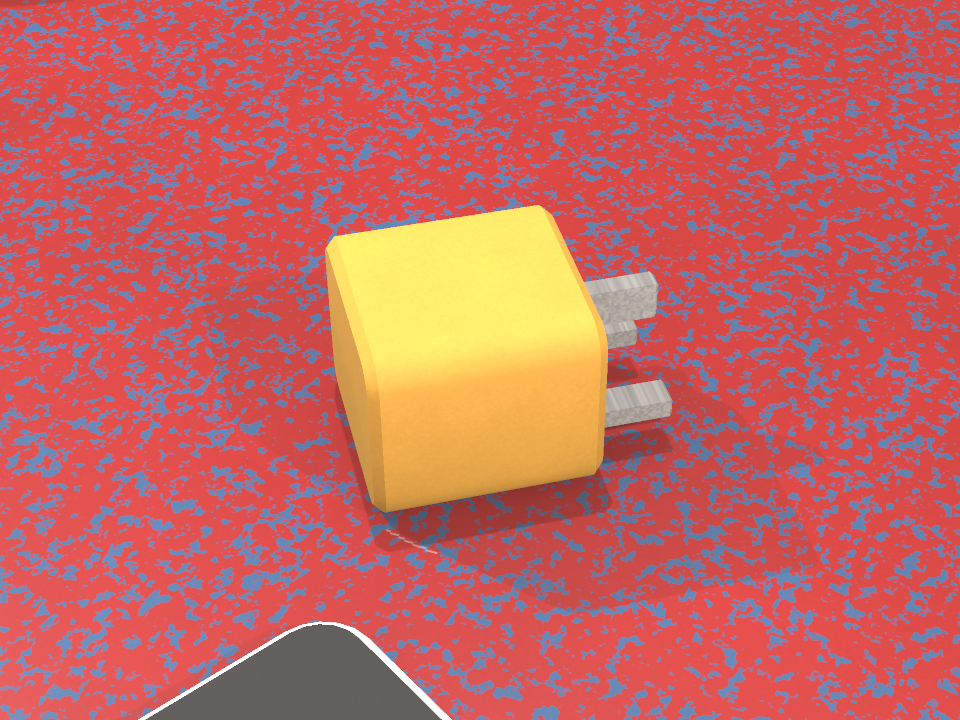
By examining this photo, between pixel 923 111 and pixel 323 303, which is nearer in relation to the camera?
pixel 323 303

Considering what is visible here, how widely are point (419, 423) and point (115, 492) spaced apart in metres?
0.064

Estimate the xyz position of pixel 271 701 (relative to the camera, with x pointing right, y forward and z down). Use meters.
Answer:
(-0.034, 0.296, 0.056)

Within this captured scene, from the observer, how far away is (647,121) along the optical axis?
0.440 metres

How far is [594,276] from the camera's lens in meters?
0.394

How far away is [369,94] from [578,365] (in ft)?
0.494

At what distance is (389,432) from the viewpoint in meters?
0.322

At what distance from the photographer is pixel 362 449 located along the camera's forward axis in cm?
33.9

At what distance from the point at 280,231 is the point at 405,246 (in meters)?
0.075

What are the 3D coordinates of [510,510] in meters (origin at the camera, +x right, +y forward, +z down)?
(0.006, 0.340, 0.028)

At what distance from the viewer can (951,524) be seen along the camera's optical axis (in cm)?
33.6

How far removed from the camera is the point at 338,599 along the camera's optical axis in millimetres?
324

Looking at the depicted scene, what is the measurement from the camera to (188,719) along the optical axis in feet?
0.963

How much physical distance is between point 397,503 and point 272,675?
0.153ft

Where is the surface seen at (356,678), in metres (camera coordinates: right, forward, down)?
(-0.020, 0.300, 0.053)

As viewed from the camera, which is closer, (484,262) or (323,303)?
(484,262)

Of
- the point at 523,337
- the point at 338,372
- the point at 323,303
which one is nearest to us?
the point at 523,337

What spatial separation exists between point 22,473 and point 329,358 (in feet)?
0.217

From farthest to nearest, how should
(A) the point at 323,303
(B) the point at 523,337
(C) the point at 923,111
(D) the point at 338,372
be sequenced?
(C) the point at 923,111 → (A) the point at 323,303 → (D) the point at 338,372 → (B) the point at 523,337

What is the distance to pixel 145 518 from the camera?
1.114 feet

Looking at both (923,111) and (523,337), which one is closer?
(523,337)

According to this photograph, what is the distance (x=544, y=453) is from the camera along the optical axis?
335 mm

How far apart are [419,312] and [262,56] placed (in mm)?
162
